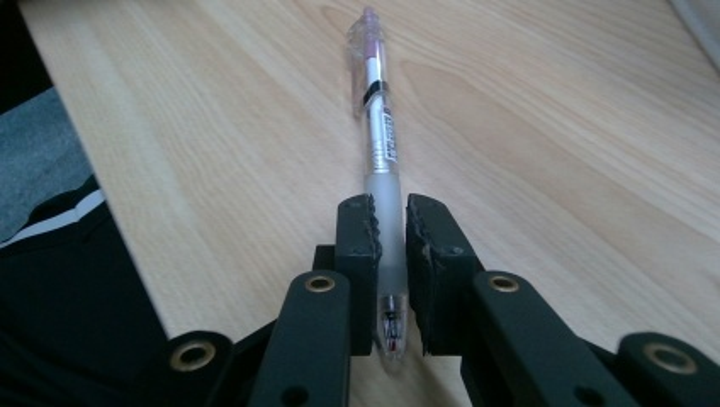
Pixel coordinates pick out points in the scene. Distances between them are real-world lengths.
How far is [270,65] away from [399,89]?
60 mm

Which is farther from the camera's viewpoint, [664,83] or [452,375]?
[664,83]

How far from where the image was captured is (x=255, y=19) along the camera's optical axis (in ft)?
0.608

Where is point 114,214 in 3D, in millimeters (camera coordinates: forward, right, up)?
(133, -89, -4)

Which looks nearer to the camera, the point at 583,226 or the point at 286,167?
the point at 583,226

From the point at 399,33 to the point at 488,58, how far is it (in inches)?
1.65

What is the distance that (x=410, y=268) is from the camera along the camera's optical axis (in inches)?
3.44

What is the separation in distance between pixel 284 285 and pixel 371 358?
3.7cm

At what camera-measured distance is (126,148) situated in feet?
0.485

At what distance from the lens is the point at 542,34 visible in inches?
6.22

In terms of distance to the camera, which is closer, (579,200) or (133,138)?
(579,200)

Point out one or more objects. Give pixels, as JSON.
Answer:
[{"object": "clear plastic ballpoint pen", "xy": [381, 143]}]

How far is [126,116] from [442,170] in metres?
0.135

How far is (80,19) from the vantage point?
0.202m

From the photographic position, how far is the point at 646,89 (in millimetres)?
137

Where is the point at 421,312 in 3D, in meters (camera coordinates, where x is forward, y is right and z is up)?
(0.079, 0.014, -0.024)

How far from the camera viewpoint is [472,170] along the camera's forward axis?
0.126 meters

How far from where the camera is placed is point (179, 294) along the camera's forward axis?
114 millimetres
